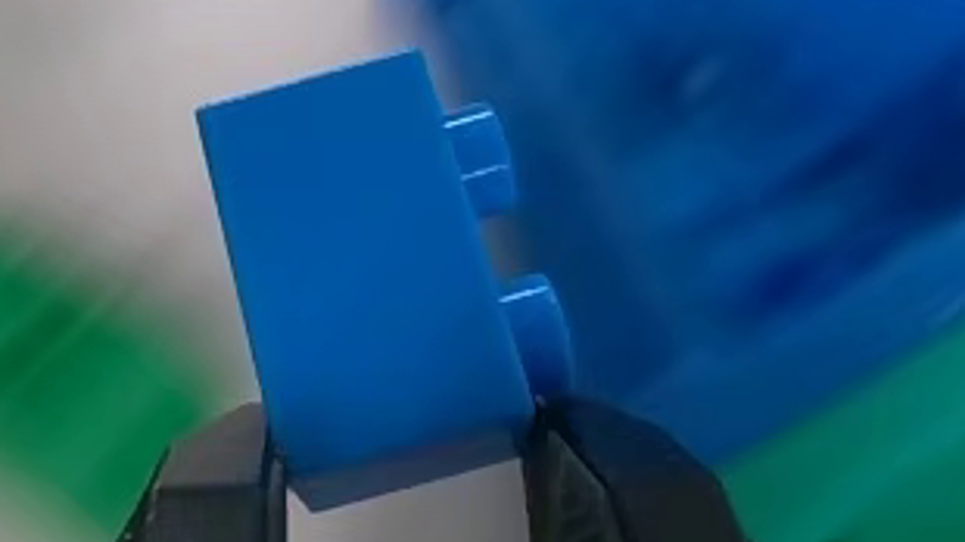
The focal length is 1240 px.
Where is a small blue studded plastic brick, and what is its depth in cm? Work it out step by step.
Pixel: (406, 362)
Opposite edges: (333, 71), (445, 473)
Apparent size = √((445 - 333)² + (473 - 71)²) = 417 px
Physical size ≈ 3.4 cm
Depth = focal length · physical size / apparent size = 1240 · 3.4 / 417 = 10.1 cm
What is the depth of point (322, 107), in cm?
10.2
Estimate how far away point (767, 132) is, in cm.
24.0
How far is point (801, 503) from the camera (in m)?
0.14
